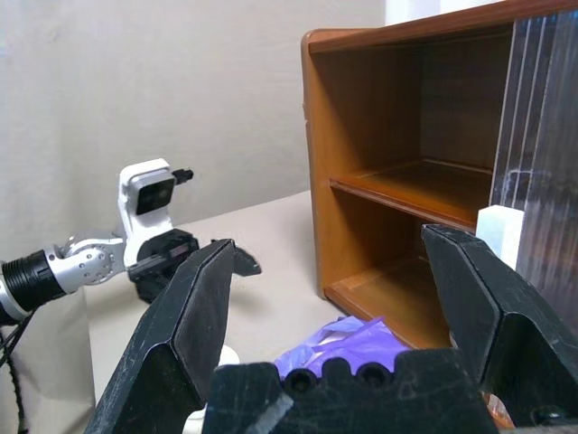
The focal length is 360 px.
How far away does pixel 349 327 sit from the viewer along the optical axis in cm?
28.8

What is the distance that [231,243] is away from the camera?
10.9 cm

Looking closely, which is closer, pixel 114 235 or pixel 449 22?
pixel 449 22

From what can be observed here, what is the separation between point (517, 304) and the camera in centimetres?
6.6

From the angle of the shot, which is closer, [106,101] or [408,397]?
[408,397]

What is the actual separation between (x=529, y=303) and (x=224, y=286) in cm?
7.2

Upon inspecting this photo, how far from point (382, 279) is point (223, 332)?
415 mm

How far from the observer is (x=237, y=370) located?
0.200 ft

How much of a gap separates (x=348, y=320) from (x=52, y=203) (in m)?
0.696

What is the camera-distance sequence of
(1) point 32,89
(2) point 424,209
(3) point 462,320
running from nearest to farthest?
1. (3) point 462,320
2. (2) point 424,209
3. (1) point 32,89

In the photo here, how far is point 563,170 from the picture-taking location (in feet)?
0.693

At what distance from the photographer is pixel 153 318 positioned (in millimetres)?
72

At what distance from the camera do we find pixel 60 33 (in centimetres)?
65.1

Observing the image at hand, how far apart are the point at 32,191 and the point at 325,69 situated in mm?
645

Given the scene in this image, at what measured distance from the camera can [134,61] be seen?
724mm

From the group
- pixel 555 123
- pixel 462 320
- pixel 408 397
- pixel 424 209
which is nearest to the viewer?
pixel 408 397

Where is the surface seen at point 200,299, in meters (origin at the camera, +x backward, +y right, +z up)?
(-0.081, -0.019, -0.019)

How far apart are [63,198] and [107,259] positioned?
0.452 meters

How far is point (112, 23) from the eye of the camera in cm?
68.7

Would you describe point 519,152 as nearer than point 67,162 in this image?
Yes

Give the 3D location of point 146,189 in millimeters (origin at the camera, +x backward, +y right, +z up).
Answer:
(-337, -132, 28)

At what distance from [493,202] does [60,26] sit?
2.551 ft

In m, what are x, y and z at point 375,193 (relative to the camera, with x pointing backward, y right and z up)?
(-0.360, 0.093, 0.026)
